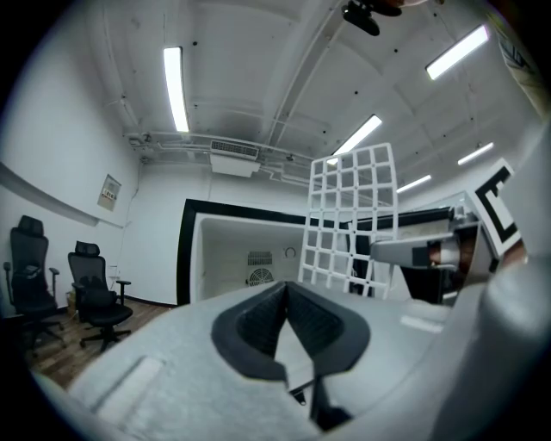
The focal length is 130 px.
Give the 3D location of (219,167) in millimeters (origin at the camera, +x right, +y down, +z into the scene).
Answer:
(-1184, -1055, 2397)

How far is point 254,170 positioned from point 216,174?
2.894ft

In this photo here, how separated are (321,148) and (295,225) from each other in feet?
10.739

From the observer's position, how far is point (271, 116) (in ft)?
6.313

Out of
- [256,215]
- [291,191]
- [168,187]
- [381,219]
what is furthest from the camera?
[291,191]

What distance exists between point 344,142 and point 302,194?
1.659 meters

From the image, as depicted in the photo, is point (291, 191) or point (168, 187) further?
point (291, 191)

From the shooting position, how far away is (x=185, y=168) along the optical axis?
2404mm

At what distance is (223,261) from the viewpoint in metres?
0.371

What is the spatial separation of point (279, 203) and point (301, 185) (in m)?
0.697

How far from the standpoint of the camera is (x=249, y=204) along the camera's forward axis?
9.057ft

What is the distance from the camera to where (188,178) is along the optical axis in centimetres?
239.0

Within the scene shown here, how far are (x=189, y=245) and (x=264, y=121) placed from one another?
8.308 feet

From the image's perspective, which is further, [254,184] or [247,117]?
[254,184]

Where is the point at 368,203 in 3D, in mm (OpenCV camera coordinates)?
(3181, -557, 4021)

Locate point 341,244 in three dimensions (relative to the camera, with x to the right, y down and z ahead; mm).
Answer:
(185, 73, 356)

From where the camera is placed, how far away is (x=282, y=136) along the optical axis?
2521mm

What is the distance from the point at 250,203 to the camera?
109.07 inches

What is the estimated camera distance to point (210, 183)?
2553mm

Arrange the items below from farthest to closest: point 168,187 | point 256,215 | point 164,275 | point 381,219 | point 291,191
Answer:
1. point 291,191
2. point 168,187
3. point 164,275
4. point 381,219
5. point 256,215

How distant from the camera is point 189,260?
174 millimetres

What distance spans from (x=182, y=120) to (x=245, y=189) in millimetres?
1780

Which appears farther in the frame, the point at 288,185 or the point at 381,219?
the point at 288,185
